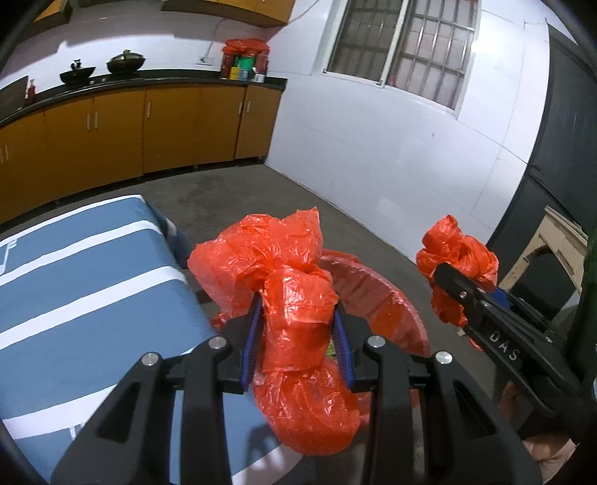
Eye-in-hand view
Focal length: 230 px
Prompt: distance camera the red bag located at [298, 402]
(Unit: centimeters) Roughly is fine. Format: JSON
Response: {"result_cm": 8}

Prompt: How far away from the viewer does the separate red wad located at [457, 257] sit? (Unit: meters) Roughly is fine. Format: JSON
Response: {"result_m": 0.16}

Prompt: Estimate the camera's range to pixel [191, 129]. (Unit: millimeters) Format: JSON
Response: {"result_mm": 1399}

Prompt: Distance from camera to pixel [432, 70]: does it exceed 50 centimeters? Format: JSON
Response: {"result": true}

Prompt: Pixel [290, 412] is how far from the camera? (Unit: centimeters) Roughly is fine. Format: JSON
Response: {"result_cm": 8}

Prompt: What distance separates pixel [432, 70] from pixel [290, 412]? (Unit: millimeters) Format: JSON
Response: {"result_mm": 1842}

